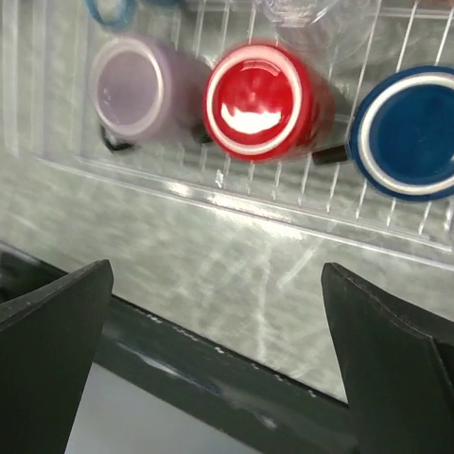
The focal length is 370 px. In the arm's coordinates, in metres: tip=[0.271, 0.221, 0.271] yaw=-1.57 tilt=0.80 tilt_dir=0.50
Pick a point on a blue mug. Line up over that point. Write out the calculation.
Blue mug: pixel (425, 131)
Going straight down, the gripper lands at: (336, 199)
Gap right in the picture ≈ 0.073 m
Gap up in the picture ≈ 0.059 m
Picture right, in the arm's axes = (cos(yaw), sin(yaw)) = (cos(-1.57), sin(-1.57)) = (0.001, -1.000)
Picture up, in the arm's axes = (-sin(yaw), cos(yaw)) = (1.000, 0.001)
Move = gap right × picture right + gap up × picture up = 0.073 × (0.001, -1.000) + 0.059 × (1.000, 0.001) = (0.059, -0.073) m
Target = tip + move = (0.271, 0.221) + (0.059, -0.073) = (0.330, 0.148) m
Length of the move = √(0.059² + (-0.073)²) = 0.094 m
Lined up already (within 0.02 m)? 0.094 ≥ 0.02, so no
